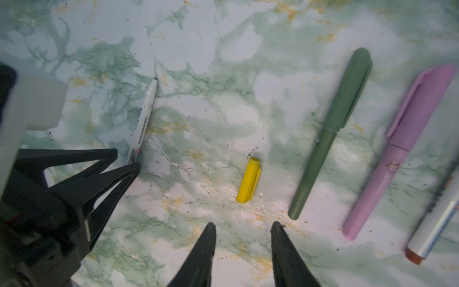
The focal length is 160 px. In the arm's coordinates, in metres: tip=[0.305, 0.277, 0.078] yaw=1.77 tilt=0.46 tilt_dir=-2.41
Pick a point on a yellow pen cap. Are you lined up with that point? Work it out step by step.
Yellow pen cap: at (252, 170)
Where the gripper would land: (256, 190)
Offset right in the image ≈ -0.002 m
Offset up in the image ≈ 0.019 m
Image right, in the arm's axes = (cos(yaw), sin(yaw)) = (cos(1.77), sin(1.77)) = (-0.198, 0.980)
Image up, in the arm's axes = (-sin(yaw), cos(yaw)) = (-0.980, -0.198)
Move = offset right * image right + offset up * image up = -0.002 * (-0.198, 0.980) + 0.019 * (-0.980, -0.198) = (-0.018, -0.006) m
Target = tip + move = (0.305, 0.277) + (-0.018, -0.006) = (0.287, 0.271) m
Length of the move = sqrt((-0.018)^2 + (-0.006)^2) = 0.019 m
Lined up (within 0.02 m)? 0.019 < 0.02, so yes
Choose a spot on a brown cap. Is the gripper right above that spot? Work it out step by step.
Brown cap: at (413, 257)
Where the gripper would land: (256, 190)
Offset right in the image ≈ 0.124 m
Offset up in the image ≈ -0.039 m
Image right, in the arm's axes = (cos(yaw), sin(yaw)) = (cos(1.77), sin(1.77)) = (-0.198, 0.980)
Image up, in the arm's axes = (-sin(yaw), cos(yaw)) = (-0.980, -0.198)
Move = offset right * image right + offset up * image up = 0.124 * (-0.198, 0.980) + (-0.039) * (-0.980, -0.198) = (0.014, 0.129) m
Target = tip + move = (0.305, 0.277) + (0.014, 0.129) = (0.319, 0.406) m
Length of the move = sqrt(0.014^2 + 0.129^2) = 0.130 m
Lined up (within 0.02 m)? 0.130 >= 0.02, so no
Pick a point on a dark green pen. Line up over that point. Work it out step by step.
Dark green pen: at (357, 71)
Where the gripper would land: (256, 190)
Offset right in the image ≈ 0.076 m
Offset up in the image ≈ 0.095 m
Image right, in the arm's axes = (cos(yaw), sin(yaw)) = (cos(1.77), sin(1.77)) = (-0.198, 0.980)
Image up, in the arm's axes = (-sin(yaw), cos(yaw)) = (-0.980, -0.198)
Move = offset right * image right + offset up * image up = 0.076 * (-0.198, 0.980) + 0.095 * (-0.980, -0.198) = (-0.108, 0.056) m
Target = tip + move = (0.305, 0.277) + (-0.108, 0.056) = (0.197, 0.333) m
Length of the move = sqrt((-0.108)^2 + 0.056^2) = 0.122 m
Lined up already (within 0.02 m)? 0.122 >= 0.02, so no
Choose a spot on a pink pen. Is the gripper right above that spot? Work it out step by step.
Pink pen: at (428, 91)
Where the gripper would land: (256, 190)
Offset right in the image ≈ 0.120 m
Offset up in the image ≈ 0.079 m
Image right, in the arm's axes = (cos(yaw), sin(yaw)) = (cos(1.77), sin(1.77)) = (-0.198, 0.980)
Image up, in the arm's axes = (-sin(yaw), cos(yaw)) = (-0.980, -0.198)
Move = offset right * image right + offset up * image up = 0.120 * (-0.198, 0.980) + 0.079 * (-0.980, -0.198) = (-0.101, 0.102) m
Target = tip + move = (0.305, 0.277) + (-0.101, 0.102) = (0.204, 0.379) m
Length of the move = sqrt((-0.101)^2 + 0.102^2) = 0.144 m
Lined up (within 0.02 m)? 0.144 >= 0.02, so no
